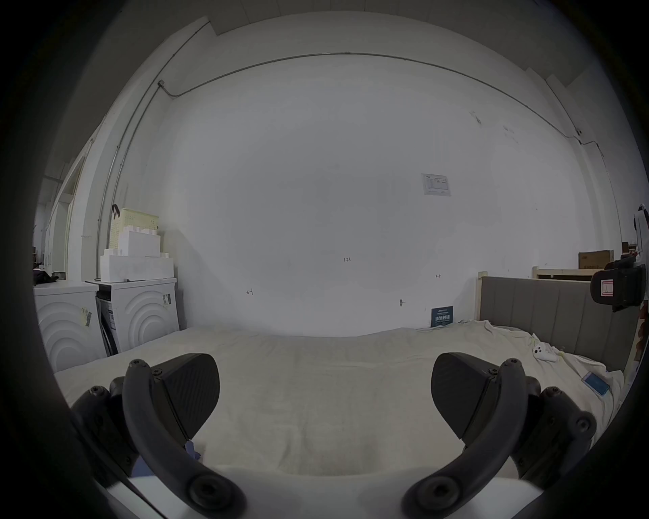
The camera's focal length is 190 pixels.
* **the point at x=225, y=225 observed depth (inches):** 48.2
* **measured depth of the point at x=478, y=216 (inches):** 43.9
* **camera range to the point at x=351, y=254 (inches):** 45.8
